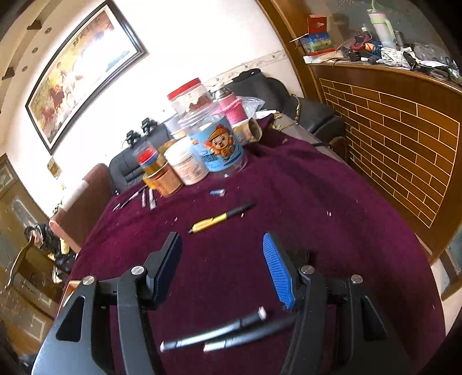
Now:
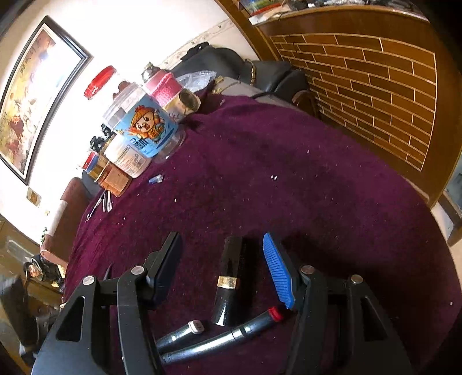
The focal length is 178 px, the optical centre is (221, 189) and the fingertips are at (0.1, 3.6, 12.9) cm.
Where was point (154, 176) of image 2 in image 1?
[215, 189]
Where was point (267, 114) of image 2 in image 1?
[326, 163]
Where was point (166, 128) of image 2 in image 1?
[236, 150]
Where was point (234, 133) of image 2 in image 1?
[300, 172]
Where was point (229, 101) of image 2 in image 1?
[292, 142]
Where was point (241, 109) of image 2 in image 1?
[305, 154]
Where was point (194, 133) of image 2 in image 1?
[259, 161]
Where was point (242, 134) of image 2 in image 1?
[307, 175]
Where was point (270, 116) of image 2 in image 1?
[328, 166]
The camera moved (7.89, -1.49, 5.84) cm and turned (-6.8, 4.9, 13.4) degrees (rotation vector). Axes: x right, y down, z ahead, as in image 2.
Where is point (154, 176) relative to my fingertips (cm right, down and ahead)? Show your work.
In image 1: (215, 189)
Lens distortion: too large to triangulate
Depth ≈ 34.0 cm
Right of the camera ≈ -13.6 cm
Down from the camera ≈ -2.6 cm
From the fingertips = (right, down, depth) - fingertips = (-13.6, -2.6, 34.0) - (0.1, 3.6, 12.9) = (-13.7, -6.2, 21.1) cm
If I closed now, would that point be between the fingertips? no
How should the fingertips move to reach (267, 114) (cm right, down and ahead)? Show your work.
In image 1: (326, 163)
Lens distortion: too large to triangulate
Depth ≈ 20.3 cm
Right of the camera ≈ 5.7 cm
Down from the camera ≈ -9.4 cm
From the fingertips = (right, down, depth) - fingertips = (5.7, -9.4, 20.3) - (0.1, 3.6, 12.9) = (5.6, -13.0, 7.4) cm
If I closed now, would that point be between the fingertips? no
